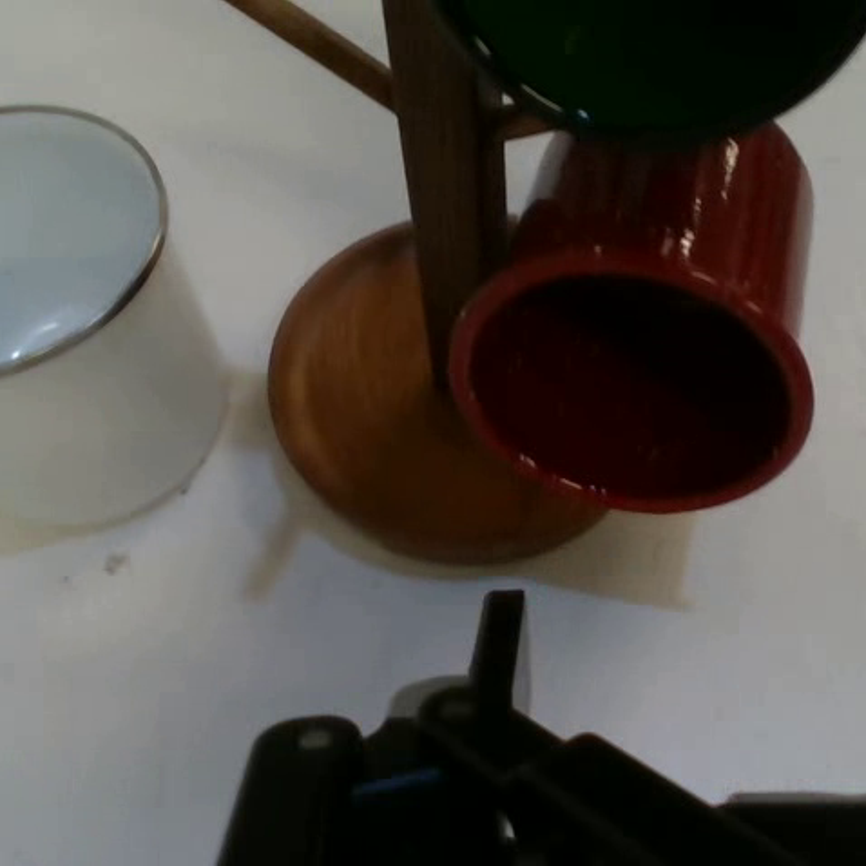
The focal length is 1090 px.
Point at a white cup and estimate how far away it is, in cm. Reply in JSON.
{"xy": [76, 325], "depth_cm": 31.8}
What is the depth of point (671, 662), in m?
0.361
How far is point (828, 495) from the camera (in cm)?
39.6
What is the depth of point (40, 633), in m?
0.367
